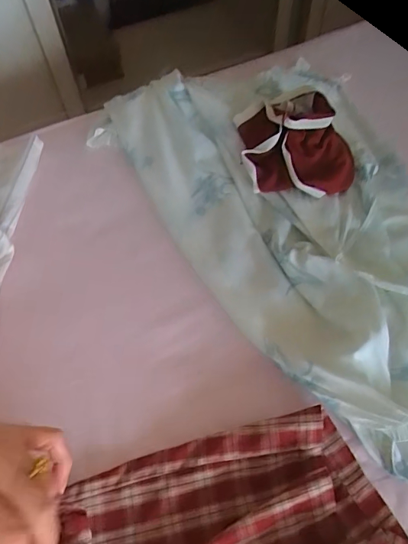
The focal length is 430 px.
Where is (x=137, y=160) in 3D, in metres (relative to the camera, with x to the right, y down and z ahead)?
(-0.101, -0.168, 0.656)

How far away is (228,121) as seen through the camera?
0.657 meters

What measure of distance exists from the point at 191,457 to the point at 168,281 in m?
0.219

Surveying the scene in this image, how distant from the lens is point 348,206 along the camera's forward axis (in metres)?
0.564

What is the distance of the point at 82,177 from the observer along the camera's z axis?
671mm

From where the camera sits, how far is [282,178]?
578 mm

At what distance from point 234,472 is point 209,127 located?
1.448 feet

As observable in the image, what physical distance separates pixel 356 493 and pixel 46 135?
66.1cm

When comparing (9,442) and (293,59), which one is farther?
(293,59)

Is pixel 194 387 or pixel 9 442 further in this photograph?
pixel 194 387

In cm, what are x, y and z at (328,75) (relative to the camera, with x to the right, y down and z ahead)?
(20.5, -32.5, 71.8)

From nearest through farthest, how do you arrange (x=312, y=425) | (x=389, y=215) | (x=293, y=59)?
(x=312, y=425)
(x=389, y=215)
(x=293, y=59)

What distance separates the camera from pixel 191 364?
501 mm

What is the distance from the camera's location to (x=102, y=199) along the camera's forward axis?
0.643 meters

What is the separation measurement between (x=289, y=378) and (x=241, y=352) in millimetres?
59

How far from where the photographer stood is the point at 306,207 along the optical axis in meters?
0.562

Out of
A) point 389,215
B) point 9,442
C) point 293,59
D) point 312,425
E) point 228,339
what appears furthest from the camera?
point 293,59

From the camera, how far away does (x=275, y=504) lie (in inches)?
15.58

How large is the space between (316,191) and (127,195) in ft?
0.864

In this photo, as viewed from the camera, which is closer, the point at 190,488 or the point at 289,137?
the point at 190,488

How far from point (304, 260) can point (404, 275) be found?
12.0cm

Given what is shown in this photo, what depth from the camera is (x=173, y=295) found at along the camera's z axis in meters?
0.554

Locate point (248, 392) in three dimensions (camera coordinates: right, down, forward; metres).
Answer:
(0.050, 0.134, 0.482)
